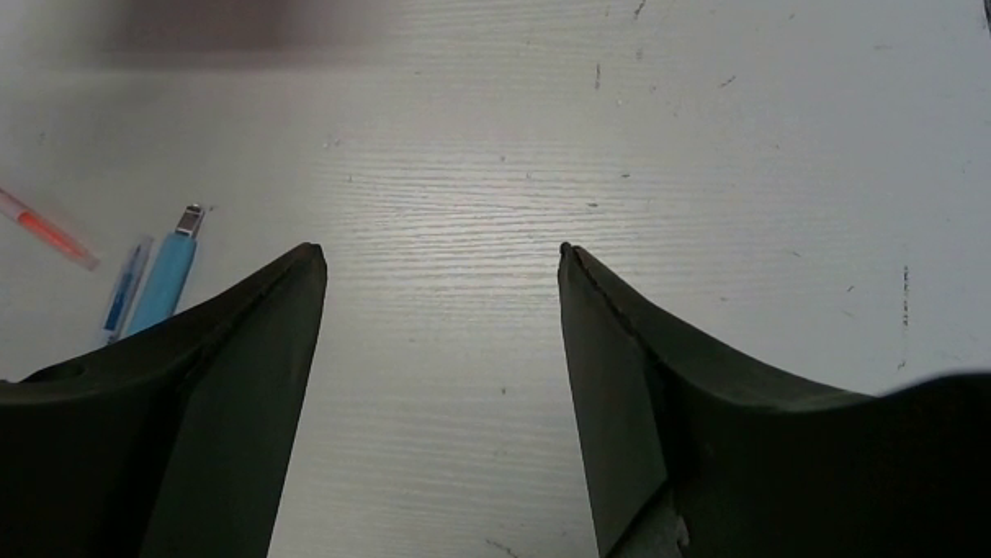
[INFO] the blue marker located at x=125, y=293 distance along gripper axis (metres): 0.090
